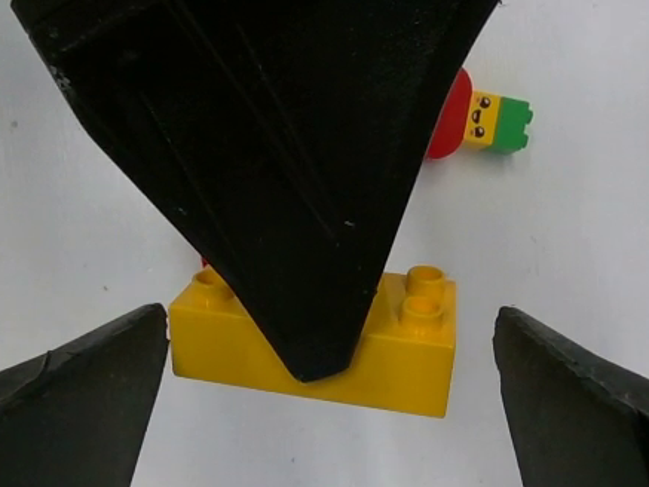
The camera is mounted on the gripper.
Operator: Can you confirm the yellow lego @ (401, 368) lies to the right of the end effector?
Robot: Yes.
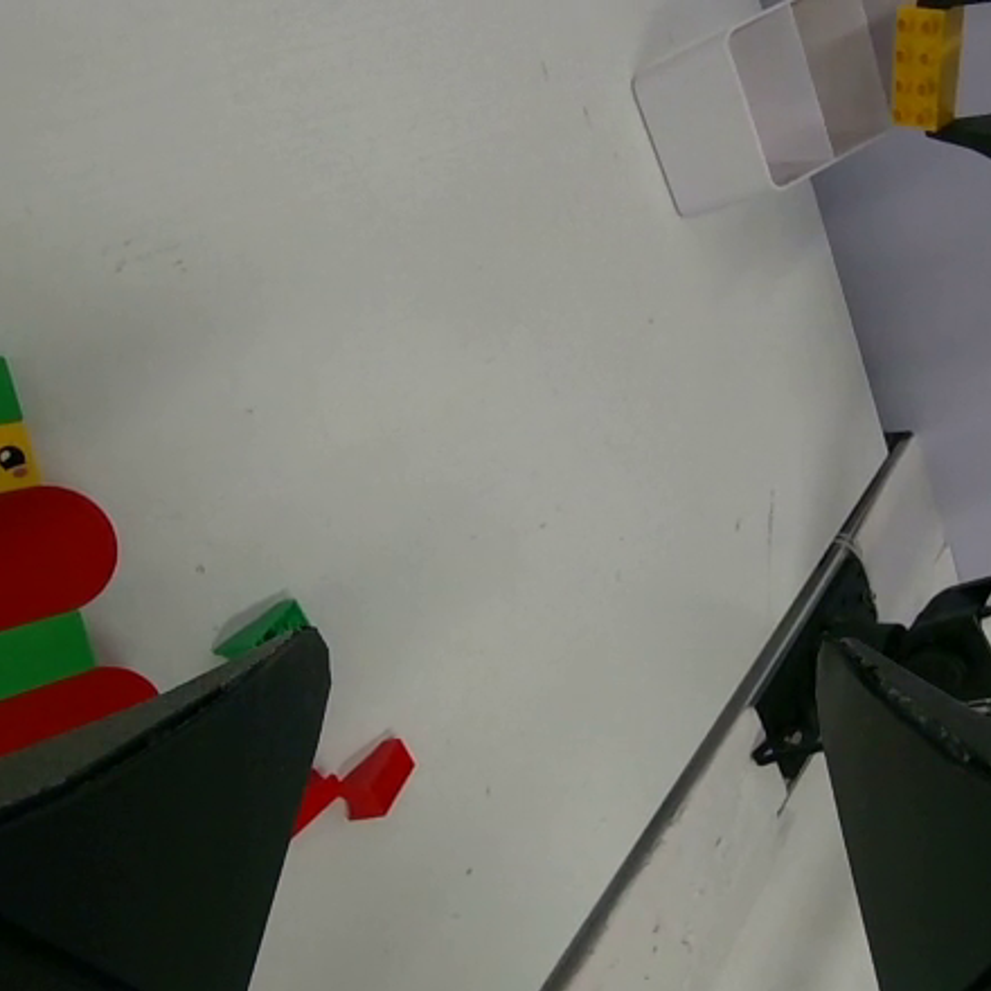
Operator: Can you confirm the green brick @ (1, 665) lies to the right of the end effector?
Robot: No.
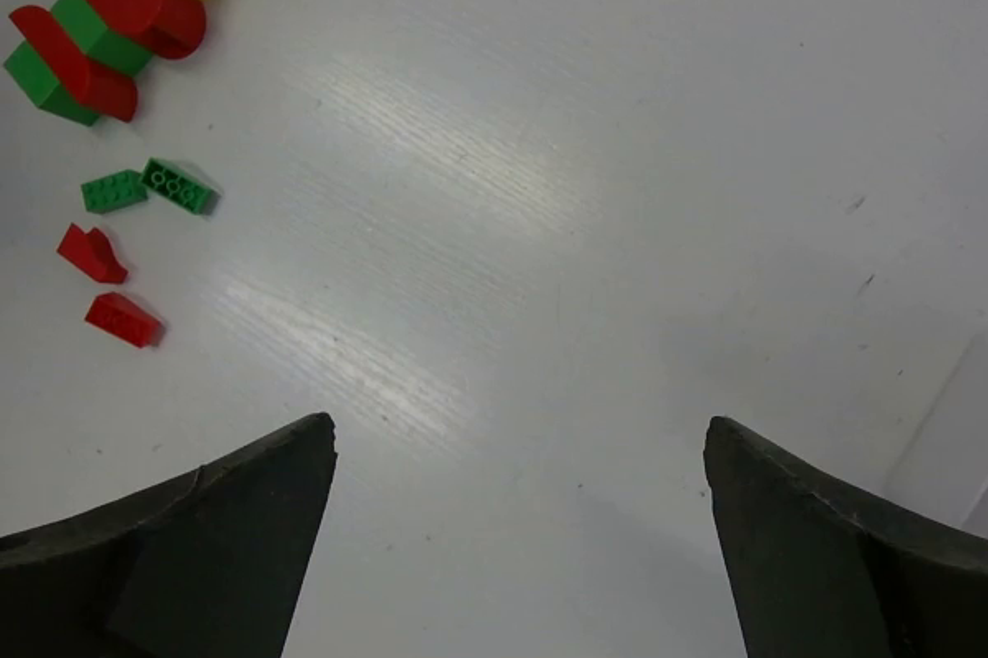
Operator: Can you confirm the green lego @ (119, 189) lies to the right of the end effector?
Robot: No.
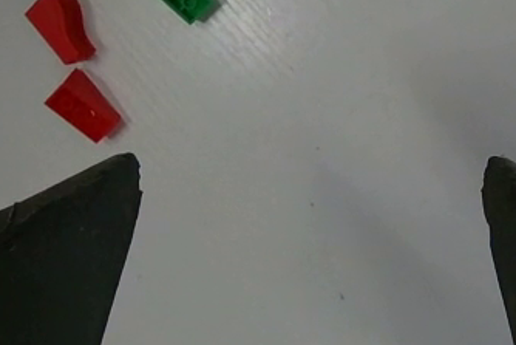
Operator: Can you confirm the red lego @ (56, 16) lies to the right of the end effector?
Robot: No.
